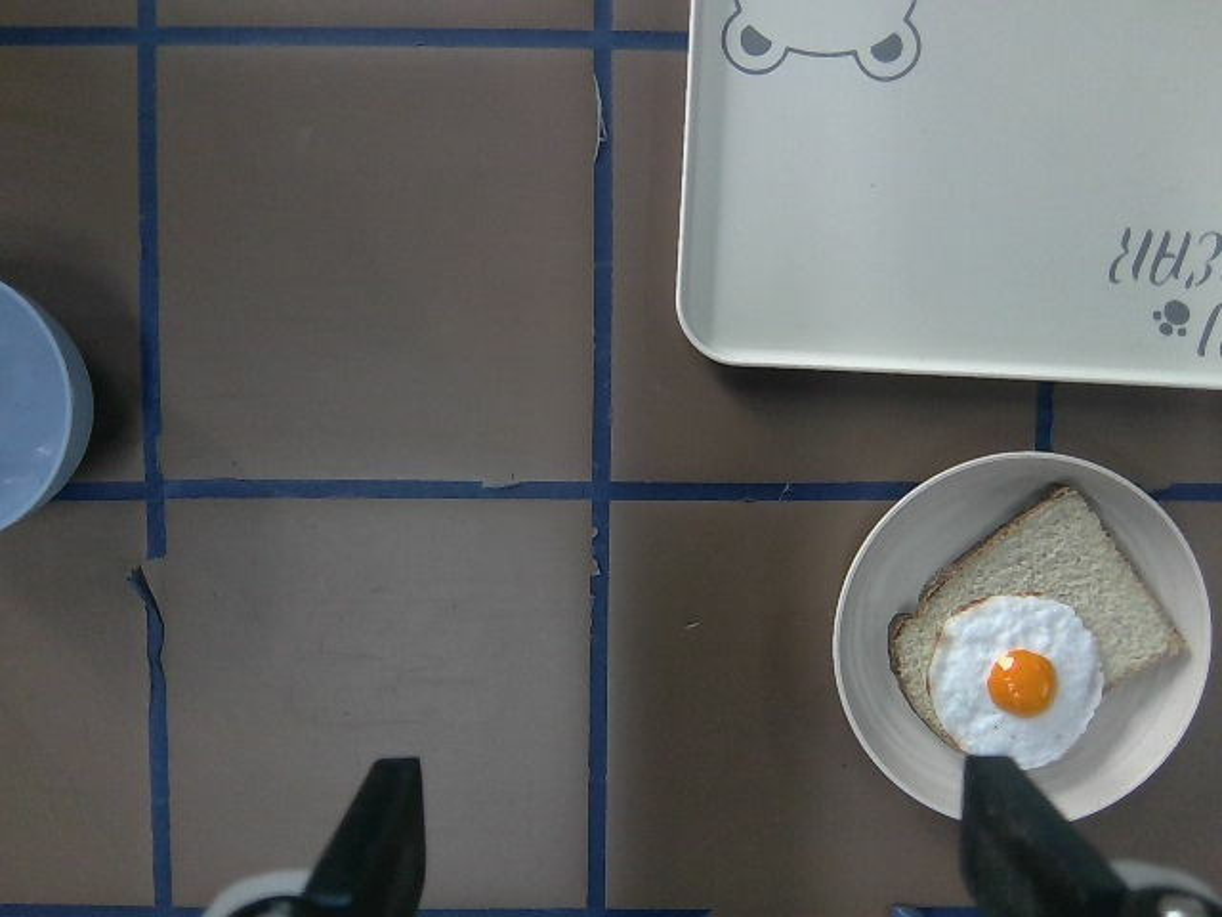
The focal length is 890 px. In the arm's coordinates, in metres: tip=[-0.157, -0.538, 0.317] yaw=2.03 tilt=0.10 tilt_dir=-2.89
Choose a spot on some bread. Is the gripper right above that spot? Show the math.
Bread: pixel (1054, 553)
Spot straight below the gripper: (632, 561)
Error right in the picture ~ 0.220 m
Error up in the picture ~ 0.001 m
Picture right, in the arm's axes = (cos(yaw), sin(yaw)) = (cos(2.03), sin(2.03)) = (-0.443, 0.896)
Picture up, in the arm's axes = (-sin(yaw), cos(yaw)) = (-0.896, -0.443)
Move = error right * picture right + error up * picture up = 0.220 * (-0.443, 0.896) + 0.001 * (-0.896, -0.443) = (-0.098, 0.197) m
Target = tip + move = (-0.157, -0.538) + (-0.098, 0.197) = (-0.255, -0.341) m
Length of the move = sqrt((-0.098)**2 + 0.197**2) = 0.220 m
Lined up (within 0.02 m)? 0.220 >= 0.02, so no
